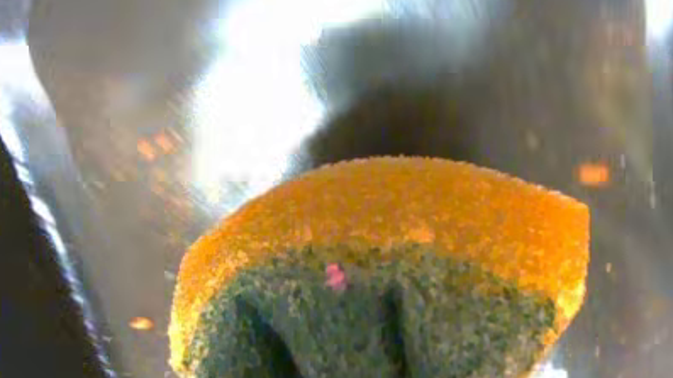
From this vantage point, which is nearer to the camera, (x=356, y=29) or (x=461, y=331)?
(x=461, y=331)

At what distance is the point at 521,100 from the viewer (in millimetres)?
139

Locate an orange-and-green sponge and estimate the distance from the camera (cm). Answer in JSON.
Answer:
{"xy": [382, 292], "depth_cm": 6.8}

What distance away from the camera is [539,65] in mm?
137

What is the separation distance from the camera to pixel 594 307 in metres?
0.151

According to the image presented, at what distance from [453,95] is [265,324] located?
0.088 metres

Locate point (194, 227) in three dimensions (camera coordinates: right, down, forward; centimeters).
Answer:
(-3.8, 1.1, 15.3)

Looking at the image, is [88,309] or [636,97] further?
[88,309]

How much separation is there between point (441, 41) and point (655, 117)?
0.059 meters

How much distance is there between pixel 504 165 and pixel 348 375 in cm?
9.2

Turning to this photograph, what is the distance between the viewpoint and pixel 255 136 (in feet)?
0.478

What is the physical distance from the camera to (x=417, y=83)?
0.140 m

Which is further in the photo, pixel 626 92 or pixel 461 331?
pixel 626 92

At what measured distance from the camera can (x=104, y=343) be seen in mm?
161

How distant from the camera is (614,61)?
13.5 centimetres

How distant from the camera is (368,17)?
0.137 m

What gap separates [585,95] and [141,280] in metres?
0.130

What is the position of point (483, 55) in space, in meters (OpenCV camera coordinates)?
(0.037, -0.034, 0.138)
